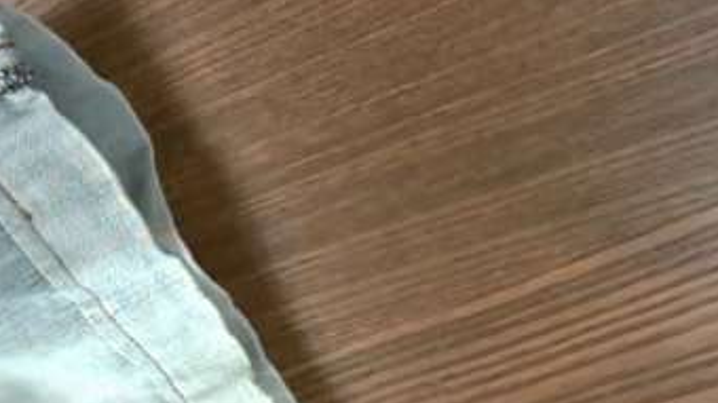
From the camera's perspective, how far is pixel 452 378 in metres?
0.198

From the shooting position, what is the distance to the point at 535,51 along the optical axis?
0.570ft

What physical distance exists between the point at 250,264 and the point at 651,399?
0.393 ft

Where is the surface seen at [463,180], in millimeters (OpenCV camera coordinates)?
(27, -5, 183)

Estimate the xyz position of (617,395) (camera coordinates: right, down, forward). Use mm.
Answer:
(73, 55, 198)

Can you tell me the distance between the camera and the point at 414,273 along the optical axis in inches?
7.48

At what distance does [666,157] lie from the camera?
180 mm

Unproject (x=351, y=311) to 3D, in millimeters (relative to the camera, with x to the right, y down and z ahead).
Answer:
(-2, 31, 193)

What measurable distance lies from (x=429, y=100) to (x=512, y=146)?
2.4cm

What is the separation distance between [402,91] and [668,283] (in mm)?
88

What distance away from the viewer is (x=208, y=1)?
0.173 meters

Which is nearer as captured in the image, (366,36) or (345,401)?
(366,36)

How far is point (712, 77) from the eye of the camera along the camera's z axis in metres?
0.174

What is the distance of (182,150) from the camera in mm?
183

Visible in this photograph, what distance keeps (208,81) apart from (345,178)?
0.145ft

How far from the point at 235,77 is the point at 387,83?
0.039 m

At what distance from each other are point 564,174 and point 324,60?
6.9 cm

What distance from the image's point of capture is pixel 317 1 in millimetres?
172

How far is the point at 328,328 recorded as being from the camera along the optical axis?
7.68 inches

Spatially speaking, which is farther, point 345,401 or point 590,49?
point 345,401
